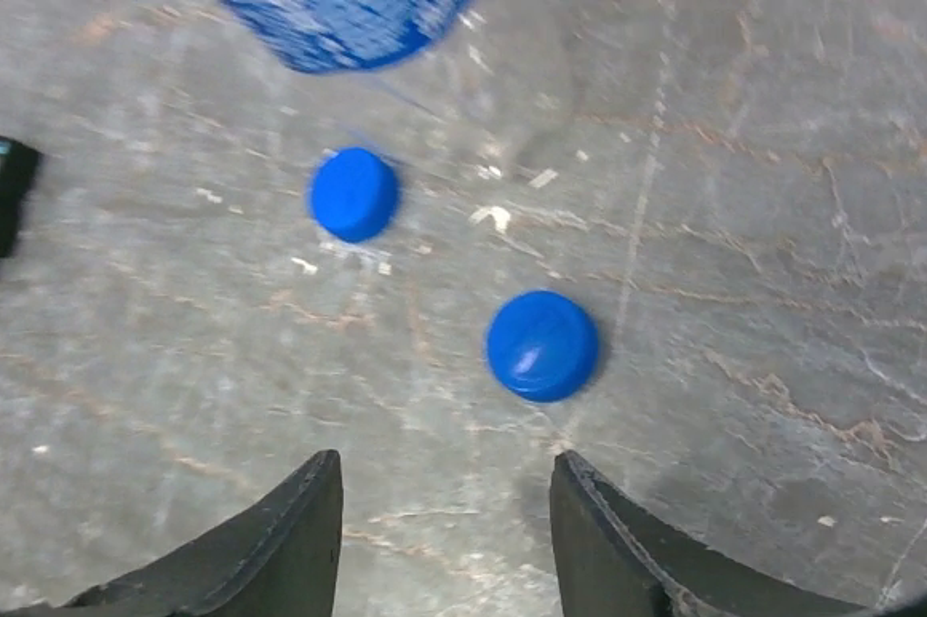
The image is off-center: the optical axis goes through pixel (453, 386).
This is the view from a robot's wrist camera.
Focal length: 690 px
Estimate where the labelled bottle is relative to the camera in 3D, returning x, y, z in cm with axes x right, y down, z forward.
-0.6, -10.5, 23.3
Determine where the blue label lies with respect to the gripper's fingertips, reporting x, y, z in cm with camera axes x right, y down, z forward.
-2.4, -9.1, -0.3
